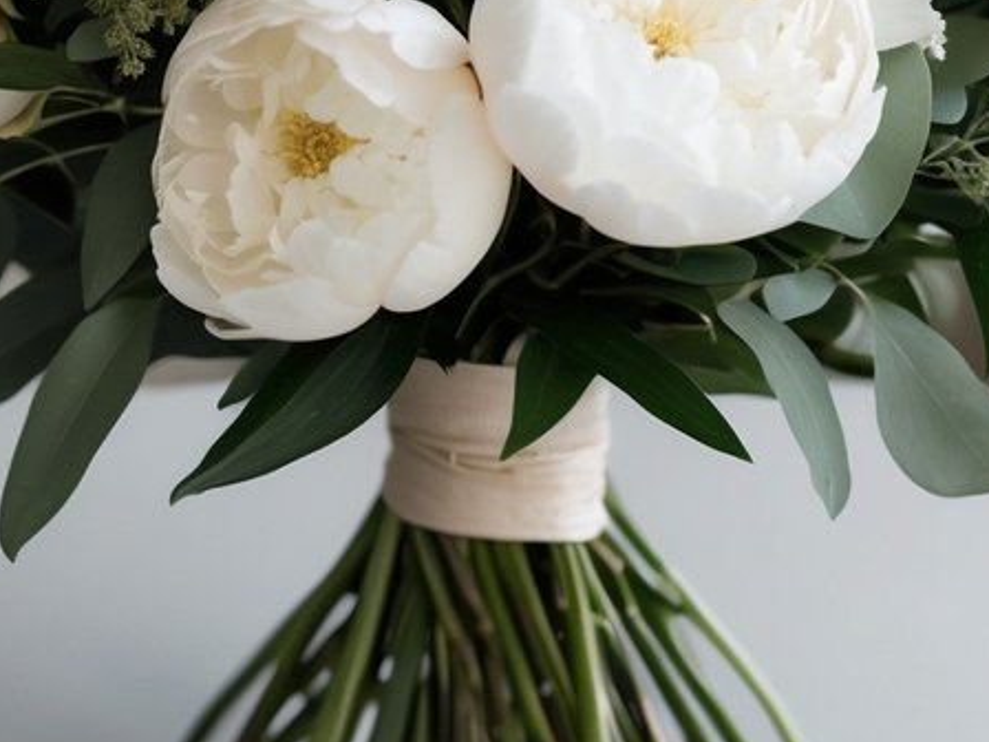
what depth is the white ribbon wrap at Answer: approx. 104 centimetres
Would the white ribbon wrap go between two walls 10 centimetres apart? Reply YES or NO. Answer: YES
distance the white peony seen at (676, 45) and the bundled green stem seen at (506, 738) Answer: approx. 25 centimetres
